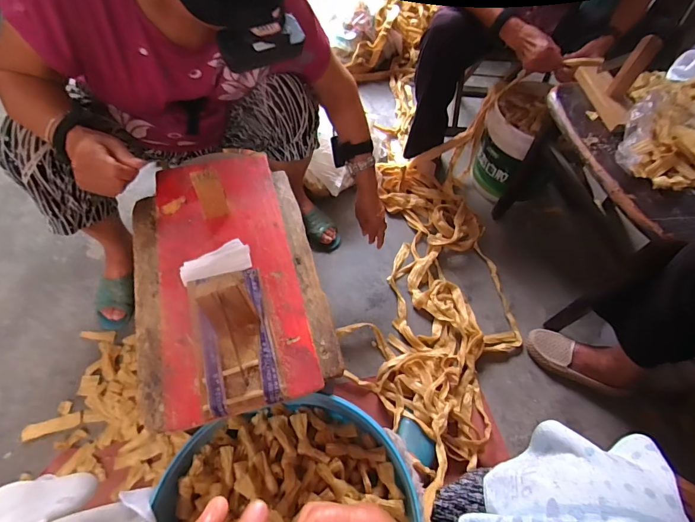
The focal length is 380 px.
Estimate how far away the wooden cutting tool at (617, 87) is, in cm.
71.1
